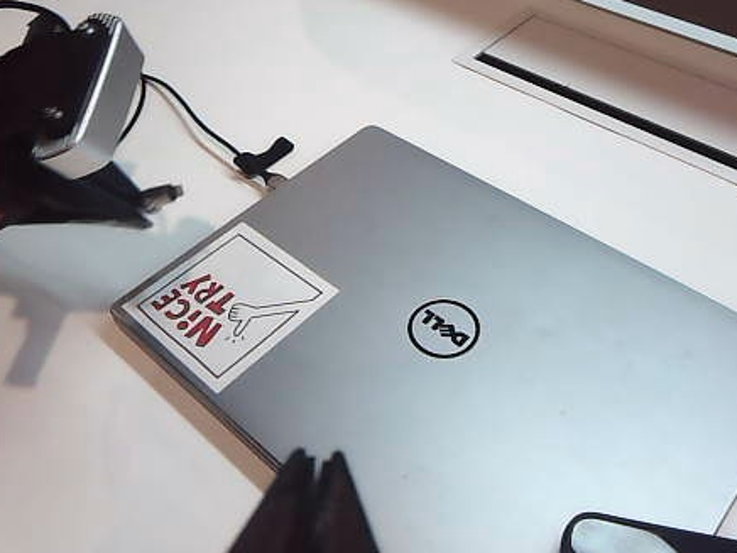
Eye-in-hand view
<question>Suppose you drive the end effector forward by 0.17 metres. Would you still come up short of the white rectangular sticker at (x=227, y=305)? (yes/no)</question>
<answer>yes</answer>
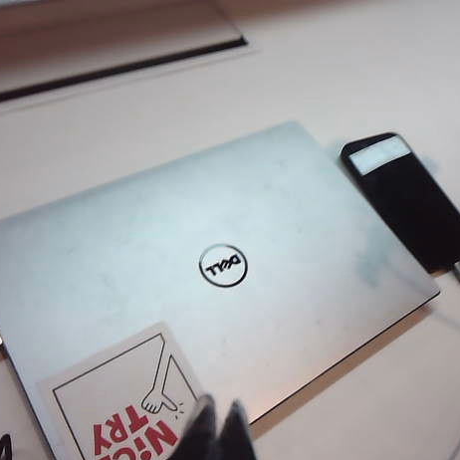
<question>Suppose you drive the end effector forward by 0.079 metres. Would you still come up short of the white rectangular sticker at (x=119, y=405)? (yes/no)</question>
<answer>yes</answer>
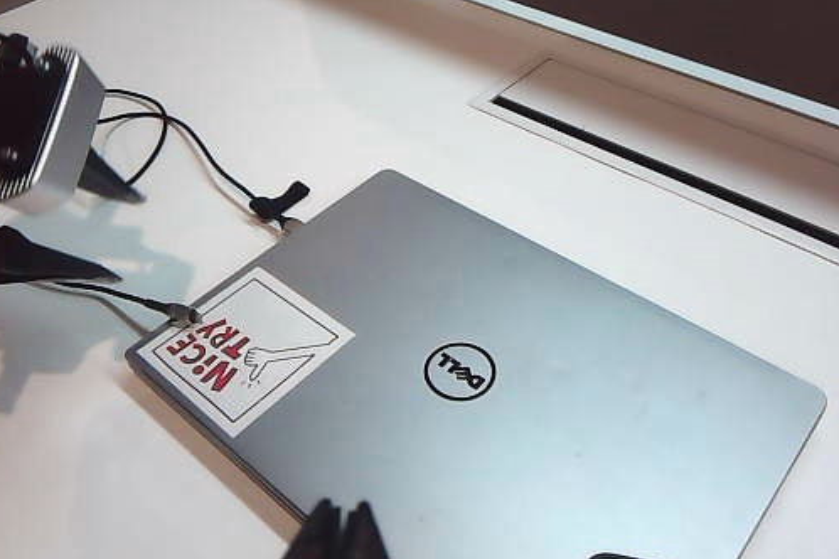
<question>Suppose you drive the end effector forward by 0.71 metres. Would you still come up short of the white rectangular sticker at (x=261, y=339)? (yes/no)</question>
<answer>no</answer>
